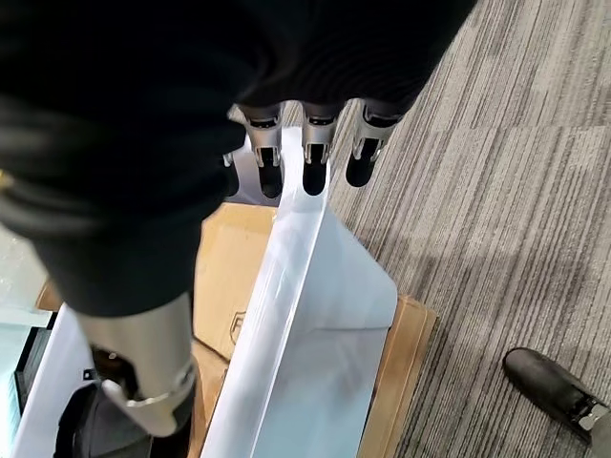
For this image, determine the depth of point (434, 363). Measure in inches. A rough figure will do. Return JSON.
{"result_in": 21}

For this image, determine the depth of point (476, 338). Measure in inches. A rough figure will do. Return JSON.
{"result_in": 20}

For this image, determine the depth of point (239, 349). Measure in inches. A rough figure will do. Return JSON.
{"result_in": 6}

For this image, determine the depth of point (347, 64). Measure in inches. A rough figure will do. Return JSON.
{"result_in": 3}

